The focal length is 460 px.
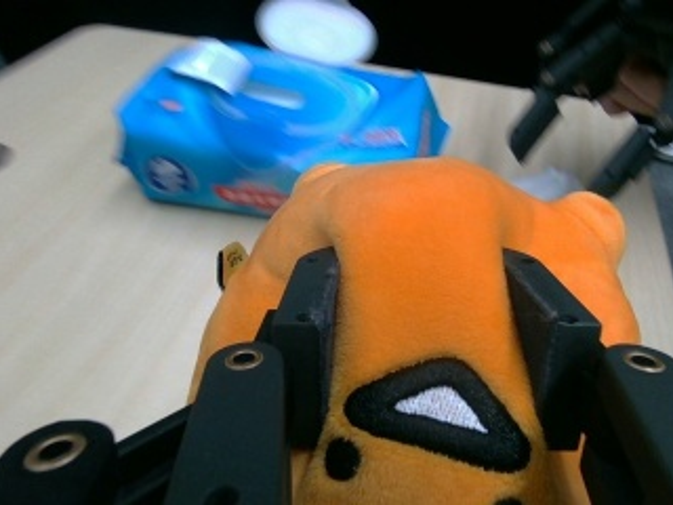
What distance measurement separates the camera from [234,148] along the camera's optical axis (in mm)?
283

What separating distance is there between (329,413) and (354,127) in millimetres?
244

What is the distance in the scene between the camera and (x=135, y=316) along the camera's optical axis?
27.2 centimetres

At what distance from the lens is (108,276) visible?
0.293m

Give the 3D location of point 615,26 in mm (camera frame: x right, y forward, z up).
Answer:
(163, 252, 133)

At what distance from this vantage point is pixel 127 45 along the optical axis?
20.13 inches

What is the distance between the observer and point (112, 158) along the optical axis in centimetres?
37.5

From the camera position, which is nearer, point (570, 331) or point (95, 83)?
point (570, 331)

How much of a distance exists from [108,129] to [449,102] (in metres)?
0.302

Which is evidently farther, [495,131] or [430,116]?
[495,131]

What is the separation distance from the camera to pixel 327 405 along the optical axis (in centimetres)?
8.0

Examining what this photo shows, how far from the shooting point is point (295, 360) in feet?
0.243

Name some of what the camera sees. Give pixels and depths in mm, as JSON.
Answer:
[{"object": "plush toy", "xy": [432, 285], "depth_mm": 86}]

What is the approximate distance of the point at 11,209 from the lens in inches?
13.27

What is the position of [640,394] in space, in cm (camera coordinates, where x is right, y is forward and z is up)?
(4.2, 5.9, -1.9)

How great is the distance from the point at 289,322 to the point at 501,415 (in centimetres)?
4.0

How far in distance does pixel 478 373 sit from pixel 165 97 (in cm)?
28.5

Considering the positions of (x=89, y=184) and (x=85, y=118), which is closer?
(x=89, y=184)
